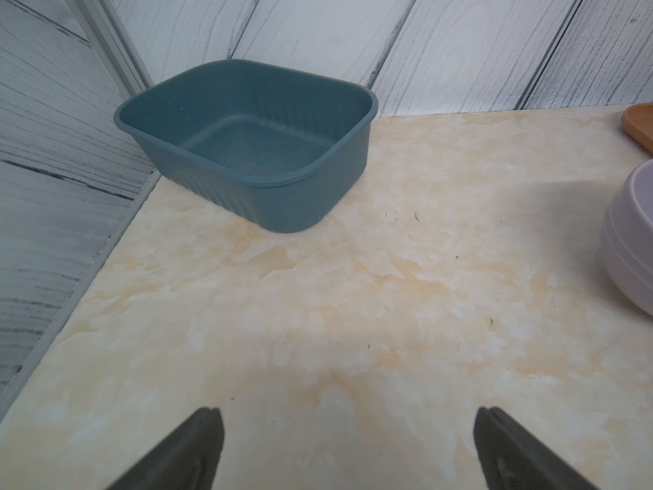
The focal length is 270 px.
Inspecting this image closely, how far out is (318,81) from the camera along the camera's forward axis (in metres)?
0.306

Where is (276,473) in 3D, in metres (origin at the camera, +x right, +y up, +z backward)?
(-0.026, -0.112, -0.139)

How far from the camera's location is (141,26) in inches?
13.04

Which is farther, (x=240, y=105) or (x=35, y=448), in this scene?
(x=240, y=105)

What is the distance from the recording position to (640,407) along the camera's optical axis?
5.53 inches

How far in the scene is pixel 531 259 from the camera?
208 millimetres

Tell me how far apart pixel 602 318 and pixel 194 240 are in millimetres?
319

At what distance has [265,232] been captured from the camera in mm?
251

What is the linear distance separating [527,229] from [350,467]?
0.721 feet

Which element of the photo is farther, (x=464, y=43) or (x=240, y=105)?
(x=240, y=105)

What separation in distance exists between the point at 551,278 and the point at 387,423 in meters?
0.159

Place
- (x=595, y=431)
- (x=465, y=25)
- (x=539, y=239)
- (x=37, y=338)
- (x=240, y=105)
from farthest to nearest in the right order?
(x=240, y=105)
(x=465, y=25)
(x=37, y=338)
(x=539, y=239)
(x=595, y=431)

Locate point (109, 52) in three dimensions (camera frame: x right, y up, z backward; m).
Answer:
(-0.242, 0.202, -0.333)

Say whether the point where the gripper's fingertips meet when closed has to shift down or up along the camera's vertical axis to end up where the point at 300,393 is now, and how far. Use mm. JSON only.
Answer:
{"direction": "down", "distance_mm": 29}

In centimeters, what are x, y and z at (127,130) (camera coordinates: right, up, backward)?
(-18.1, 9.7, -26.6)

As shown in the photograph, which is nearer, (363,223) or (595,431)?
(595,431)

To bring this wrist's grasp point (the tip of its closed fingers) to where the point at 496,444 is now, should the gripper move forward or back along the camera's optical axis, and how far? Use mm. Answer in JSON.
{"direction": "back", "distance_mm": 18}

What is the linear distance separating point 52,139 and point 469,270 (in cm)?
41.9

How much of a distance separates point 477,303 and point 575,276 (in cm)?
8.0

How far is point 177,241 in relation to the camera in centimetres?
25.6

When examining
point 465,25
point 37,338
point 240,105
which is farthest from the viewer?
point 240,105

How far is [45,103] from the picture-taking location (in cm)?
29.8

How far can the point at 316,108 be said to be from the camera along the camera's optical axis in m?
0.325

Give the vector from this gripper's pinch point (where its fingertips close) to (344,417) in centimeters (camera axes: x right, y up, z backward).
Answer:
(0.6, -3.7, -6.0)

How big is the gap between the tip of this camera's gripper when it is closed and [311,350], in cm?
8.9

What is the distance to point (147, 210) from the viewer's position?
0.956 ft

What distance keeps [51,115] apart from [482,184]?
0.442 metres
